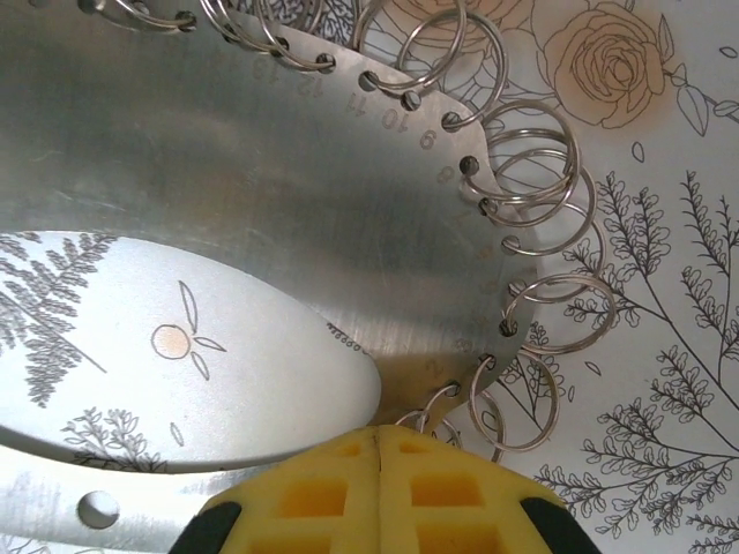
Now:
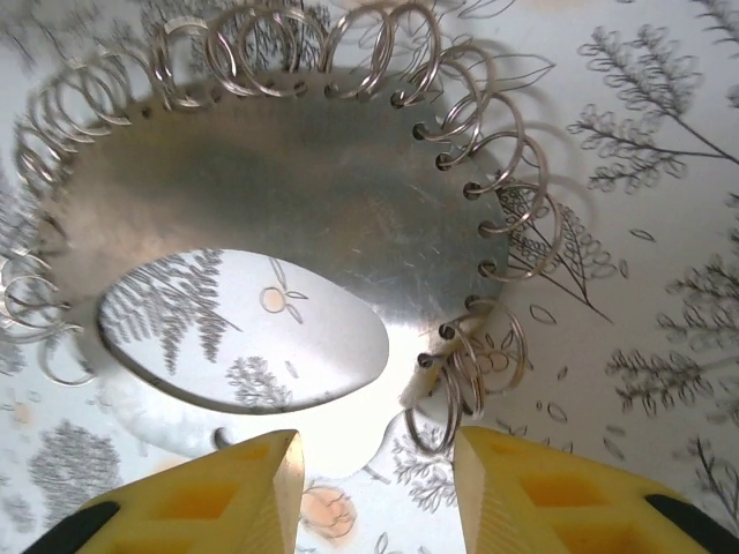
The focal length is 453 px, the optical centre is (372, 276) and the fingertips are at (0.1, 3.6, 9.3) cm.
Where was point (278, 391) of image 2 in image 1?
[146, 460]
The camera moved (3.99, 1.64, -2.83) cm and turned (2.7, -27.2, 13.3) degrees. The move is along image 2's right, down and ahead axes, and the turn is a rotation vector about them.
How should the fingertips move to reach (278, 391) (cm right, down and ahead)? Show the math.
Same point in image 1: (146, 460)
Lens distortion: small
Corrected for the turn = (146, 460) rotated by (-2.7, 27.2, -13.3) degrees = (420, 488)
Shift in x = 420 - 278 = 142 px
Pixels from centre = 420 - 372 = 48 px
Depth = (focal length × move right - pixels from centre × move ahead) / shift = (453 × 3.99 - 48 × (-2.83)) / 142 = (1807.47 - (-135.84)) / 142 = 1943.31 / 142 = 13.7 cm
Right of the camera = (x - centre x) × depth / focal length = (278 - 372) × 13.7 / 453 = -2.8 cm
Down from the camera = (y - centre y) × depth / focal length = (391 - 276) × 13.7 / 453 = 3.5 cm
Offset = (right, down, depth) - fingertips = (-2.8, 3.5, 13.7) - (0.1, 3.6, 9.3) = (-2.9, -0.1, 4.4) cm
Is that point where the fingertips would close? no
